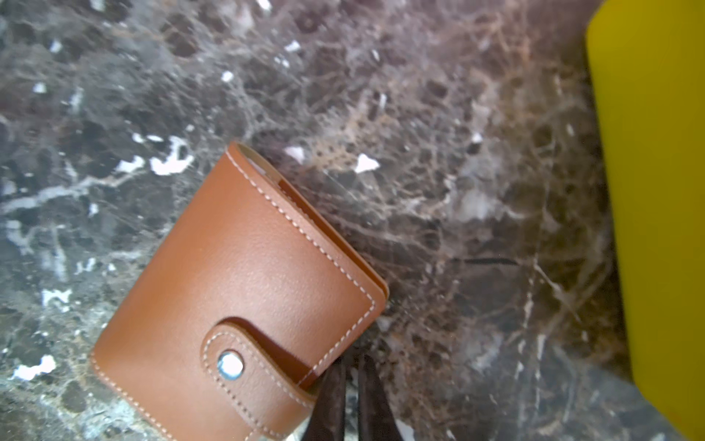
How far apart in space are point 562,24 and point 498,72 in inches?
0.84

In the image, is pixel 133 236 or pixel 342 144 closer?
pixel 342 144

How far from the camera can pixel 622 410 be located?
0.270 feet

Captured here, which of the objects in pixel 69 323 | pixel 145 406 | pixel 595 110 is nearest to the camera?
pixel 595 110

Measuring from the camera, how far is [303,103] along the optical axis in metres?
0.10

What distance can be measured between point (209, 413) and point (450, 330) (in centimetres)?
9.4

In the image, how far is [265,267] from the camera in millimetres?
83

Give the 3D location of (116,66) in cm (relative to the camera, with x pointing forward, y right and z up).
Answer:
(10.9, -10.3, 6.7)

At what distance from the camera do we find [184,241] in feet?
0.29

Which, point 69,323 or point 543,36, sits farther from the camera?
point 69,323

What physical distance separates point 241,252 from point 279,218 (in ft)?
0.06

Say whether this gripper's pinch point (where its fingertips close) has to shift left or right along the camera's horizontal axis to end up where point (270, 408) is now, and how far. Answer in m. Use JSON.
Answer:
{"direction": "left", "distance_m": 0.026}

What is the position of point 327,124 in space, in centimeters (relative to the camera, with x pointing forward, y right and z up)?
(9.4, -0.9, 3.7)

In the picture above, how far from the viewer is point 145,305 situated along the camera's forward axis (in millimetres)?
93

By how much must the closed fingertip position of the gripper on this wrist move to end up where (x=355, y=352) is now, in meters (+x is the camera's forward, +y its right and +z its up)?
(0.004, 0.003, 0.004)

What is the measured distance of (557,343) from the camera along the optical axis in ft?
0.28

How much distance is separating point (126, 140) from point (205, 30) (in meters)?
0.06

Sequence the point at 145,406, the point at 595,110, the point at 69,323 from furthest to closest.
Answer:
1. the point at 69,323
2. the point at 145,406
3. the point at 595,110

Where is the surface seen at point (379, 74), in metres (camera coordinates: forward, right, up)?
(0.089, 0.011, 0.052)

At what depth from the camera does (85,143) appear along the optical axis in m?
0.12

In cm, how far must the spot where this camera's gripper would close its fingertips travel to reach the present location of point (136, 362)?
8.2

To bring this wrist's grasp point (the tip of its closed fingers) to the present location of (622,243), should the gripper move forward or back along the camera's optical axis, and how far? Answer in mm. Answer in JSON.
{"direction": "back", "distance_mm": 21}

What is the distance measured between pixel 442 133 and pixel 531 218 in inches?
1.58

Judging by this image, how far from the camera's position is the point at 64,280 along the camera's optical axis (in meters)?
0.12

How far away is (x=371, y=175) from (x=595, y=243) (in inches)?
3.01

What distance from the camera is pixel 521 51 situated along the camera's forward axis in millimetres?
80

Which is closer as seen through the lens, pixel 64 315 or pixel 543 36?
pixel 543 36
